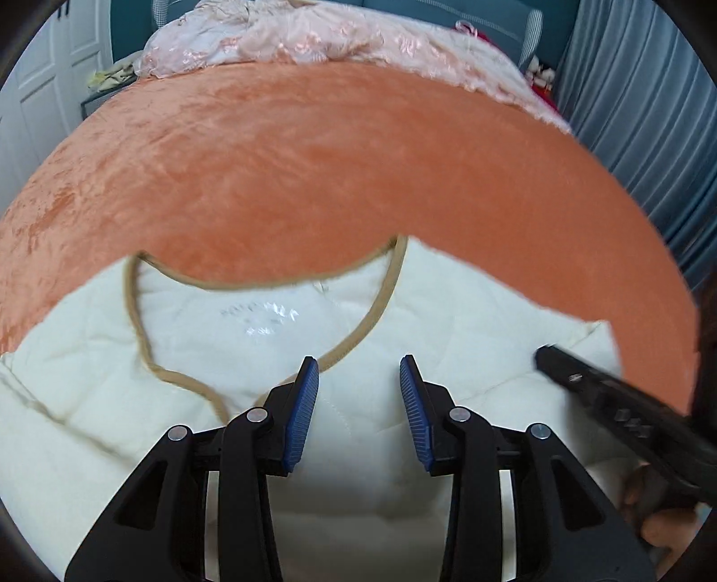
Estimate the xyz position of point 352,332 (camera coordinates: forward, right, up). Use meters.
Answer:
(0.143, -0.003, -0.022)

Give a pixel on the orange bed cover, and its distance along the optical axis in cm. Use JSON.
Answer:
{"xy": [313, 170], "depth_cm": 24.2}

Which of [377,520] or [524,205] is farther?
[524,205]

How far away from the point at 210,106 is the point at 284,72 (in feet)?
0.863

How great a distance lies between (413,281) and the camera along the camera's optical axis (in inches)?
6.03

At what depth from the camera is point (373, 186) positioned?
0.786 feet

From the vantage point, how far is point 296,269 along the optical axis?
0.576 ft

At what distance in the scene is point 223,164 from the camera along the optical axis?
0.234m

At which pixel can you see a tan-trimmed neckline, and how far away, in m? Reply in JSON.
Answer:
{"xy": [385, 295], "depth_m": 0.151}

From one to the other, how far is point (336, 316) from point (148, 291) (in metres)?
0.115

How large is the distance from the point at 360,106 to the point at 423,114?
11.0 cm

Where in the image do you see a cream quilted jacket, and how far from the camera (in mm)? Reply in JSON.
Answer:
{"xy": [471, 323], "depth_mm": 148}

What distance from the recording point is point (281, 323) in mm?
142

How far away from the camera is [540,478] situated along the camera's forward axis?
45 mm

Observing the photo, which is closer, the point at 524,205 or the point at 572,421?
the point at 572,421

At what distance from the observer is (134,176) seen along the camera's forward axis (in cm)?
21.4

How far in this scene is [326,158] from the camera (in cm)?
25.7

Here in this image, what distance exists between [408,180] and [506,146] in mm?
300

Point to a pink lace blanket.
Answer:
(336,40)

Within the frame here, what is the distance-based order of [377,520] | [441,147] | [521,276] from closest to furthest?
[377,520], [521,276], [441,147]

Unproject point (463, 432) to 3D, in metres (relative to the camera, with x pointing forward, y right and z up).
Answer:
(0.067, 0.030, -0.041)
